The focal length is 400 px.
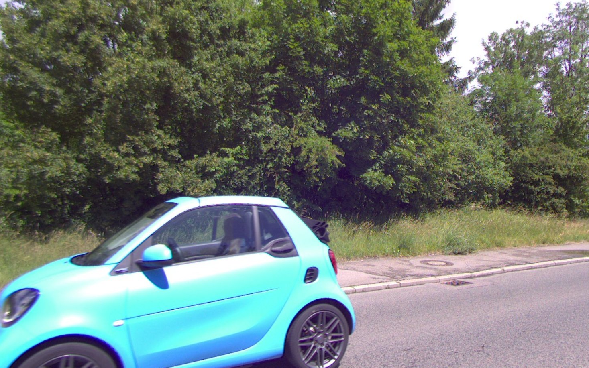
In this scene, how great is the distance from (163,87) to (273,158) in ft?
12.1

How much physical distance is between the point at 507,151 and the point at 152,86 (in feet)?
55.1

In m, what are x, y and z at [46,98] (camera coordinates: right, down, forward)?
(-6.68, -2.21, 11.35)

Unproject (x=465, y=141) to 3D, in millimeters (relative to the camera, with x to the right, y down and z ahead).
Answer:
(7257, -1734, 16277)

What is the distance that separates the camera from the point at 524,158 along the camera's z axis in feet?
62.5

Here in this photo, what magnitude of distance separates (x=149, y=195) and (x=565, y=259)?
452 inches

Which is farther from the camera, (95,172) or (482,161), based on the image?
(482,161)

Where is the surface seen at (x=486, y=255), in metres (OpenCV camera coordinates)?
(5.03, 1.79, 9.94)

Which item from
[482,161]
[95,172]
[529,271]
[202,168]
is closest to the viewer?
[529,271]

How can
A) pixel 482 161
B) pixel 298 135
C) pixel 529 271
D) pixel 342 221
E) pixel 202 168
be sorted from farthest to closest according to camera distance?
pixel 482 161, pixel 298 135, pixel 202 168, pixel 529 271, pixel 342 221

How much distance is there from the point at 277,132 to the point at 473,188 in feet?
39.8

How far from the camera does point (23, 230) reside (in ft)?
32.8

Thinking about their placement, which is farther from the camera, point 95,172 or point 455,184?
point 455,184

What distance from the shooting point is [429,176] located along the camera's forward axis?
47.2ft

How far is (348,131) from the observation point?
474 inches

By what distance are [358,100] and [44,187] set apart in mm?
8737

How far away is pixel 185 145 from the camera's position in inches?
508

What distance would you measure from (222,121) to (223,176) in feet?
7.06

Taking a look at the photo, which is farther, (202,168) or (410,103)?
(410,103)

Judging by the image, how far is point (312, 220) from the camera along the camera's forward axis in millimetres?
3852

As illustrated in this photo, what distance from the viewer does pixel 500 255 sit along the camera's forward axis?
32.8 ft

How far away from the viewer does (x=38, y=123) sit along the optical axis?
444 inches

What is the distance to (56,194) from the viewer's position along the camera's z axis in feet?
32.1
